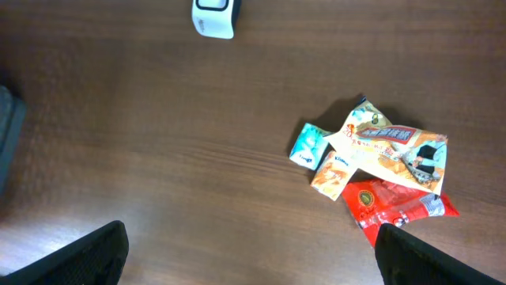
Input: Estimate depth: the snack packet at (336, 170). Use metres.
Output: About 0.455m.
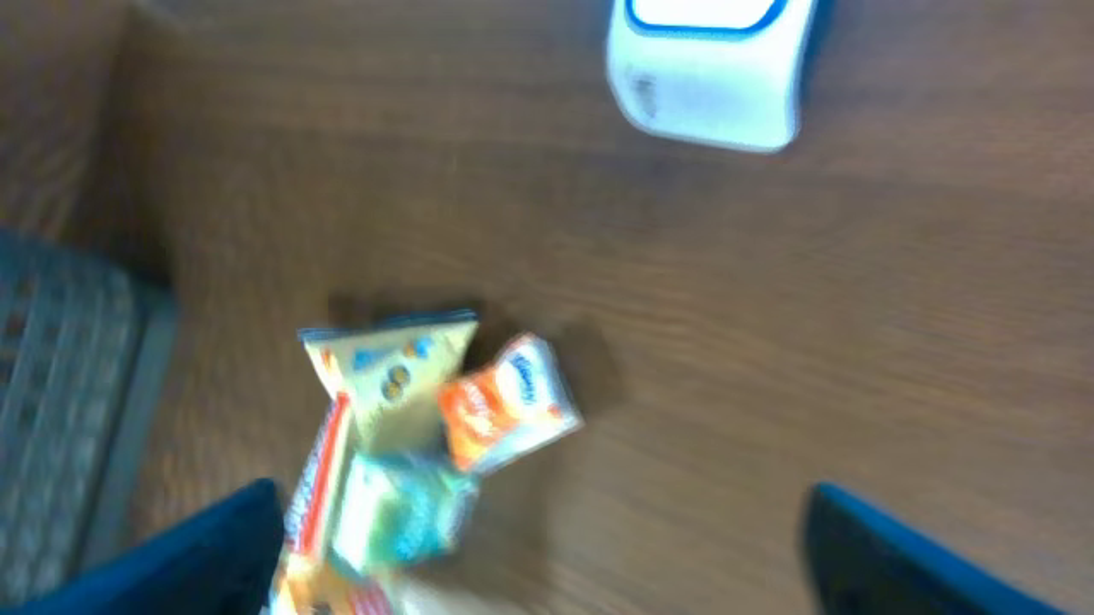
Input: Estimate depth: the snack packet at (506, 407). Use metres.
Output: About 0.294m.
